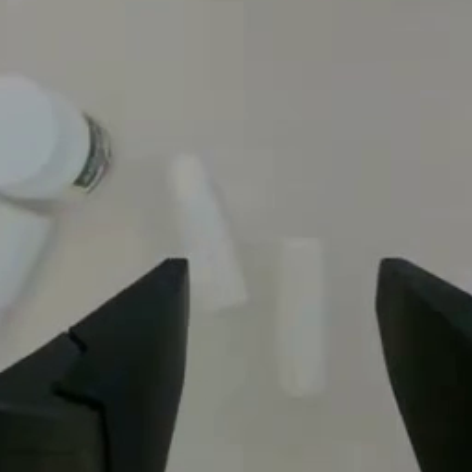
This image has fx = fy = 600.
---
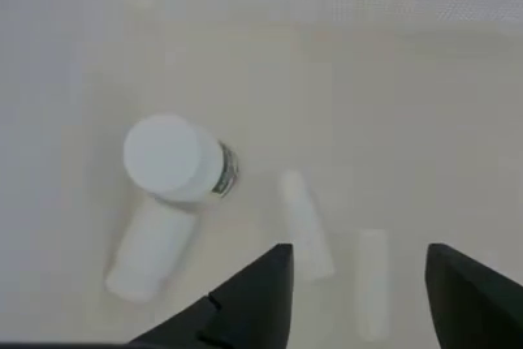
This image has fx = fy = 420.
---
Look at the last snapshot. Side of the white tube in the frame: left.
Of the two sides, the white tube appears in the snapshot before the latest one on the left.
